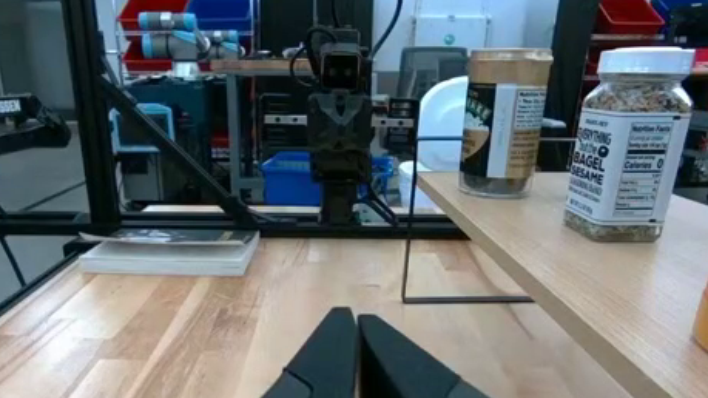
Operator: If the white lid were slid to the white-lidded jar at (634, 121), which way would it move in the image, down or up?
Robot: down
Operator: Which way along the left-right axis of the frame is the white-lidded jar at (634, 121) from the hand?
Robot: right
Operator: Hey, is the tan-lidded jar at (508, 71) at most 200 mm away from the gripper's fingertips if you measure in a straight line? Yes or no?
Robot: no
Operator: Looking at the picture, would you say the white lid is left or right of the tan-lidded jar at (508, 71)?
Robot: right
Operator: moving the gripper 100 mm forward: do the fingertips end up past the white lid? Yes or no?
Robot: no
